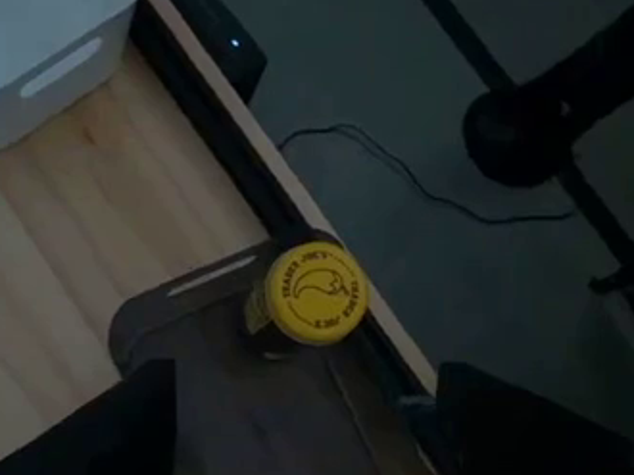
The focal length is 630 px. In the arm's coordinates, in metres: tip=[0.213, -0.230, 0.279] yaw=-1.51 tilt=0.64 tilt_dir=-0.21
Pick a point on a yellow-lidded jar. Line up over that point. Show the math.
Yellow-lidded jar: pixel (304, 310)
Going straight down, the gripper lands at: (179, 425)
Offset right in the picture ≈ 0.048 m
Offset up in the picture ≈ 0.051 m
Picture right, in the arm's axes = (cos(yaw), sin(yaw)) = (cos(-1.51), sin(-1.51)) = (0.061, -0.998)
Picture up, in the arm's axes = (-sin(yaw), cos(yaw)) = (0.998, 0.061)
Move = offset right × picture right + offset up × picture up = 0.048 × (0.061, -0.998) + 0.051 × (0.998, 0.061) = (0.054, -0.045) m
New position = tip + move = (0.213, -0.230) + (0.054, -0.045) = (0.267, -0.275) m
Distance to move = √(0.054² + (-0.045)²) = 0.070 m
Lined up already (within 0.02 m)? 0.070 ≥ 0.02, so no
